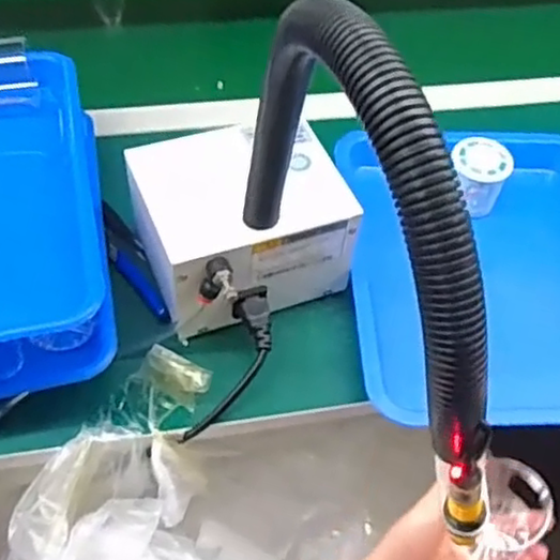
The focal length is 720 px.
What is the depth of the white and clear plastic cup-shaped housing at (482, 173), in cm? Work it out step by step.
Edge pixels: (482, 136), (482, 218)
Actual span ≈ 7.9 cm
Span in pixels = 218 - 136 = 82 px
Distance = focal length · actual span / span in pixels = 720 · 7.9 / 82 = 69.4 cm
